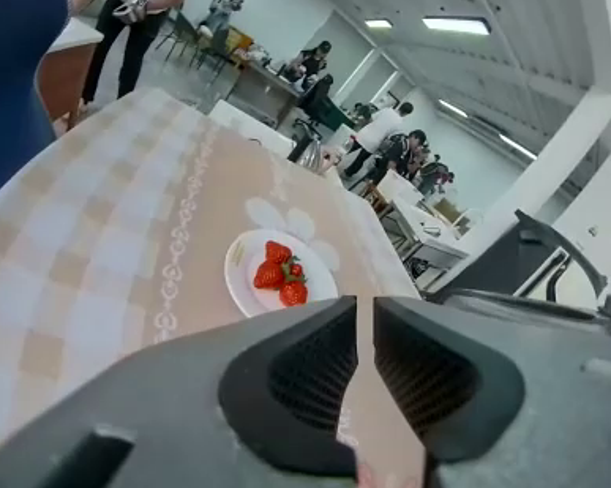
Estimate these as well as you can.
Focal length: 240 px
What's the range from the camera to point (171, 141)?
~35.1 centimetres
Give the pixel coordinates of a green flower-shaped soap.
green flower-shaped soap not visible
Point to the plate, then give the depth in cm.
(248, 285), 28.8 centimetres
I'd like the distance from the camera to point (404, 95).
~411.2 centimetres
